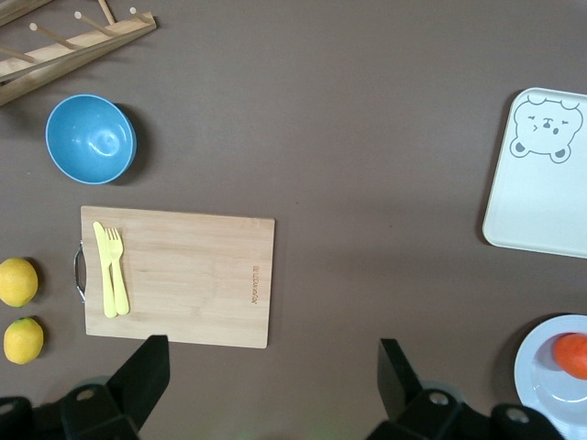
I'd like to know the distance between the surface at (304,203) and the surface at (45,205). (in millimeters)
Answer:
Roughly 448 millimetres.
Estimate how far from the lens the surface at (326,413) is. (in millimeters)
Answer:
Roughly 686 millimetres.
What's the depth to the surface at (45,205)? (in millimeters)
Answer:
Roughly 610 millimetres.
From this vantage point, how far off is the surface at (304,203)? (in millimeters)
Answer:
Roughly 611 millimetres.
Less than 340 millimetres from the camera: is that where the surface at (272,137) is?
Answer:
No.
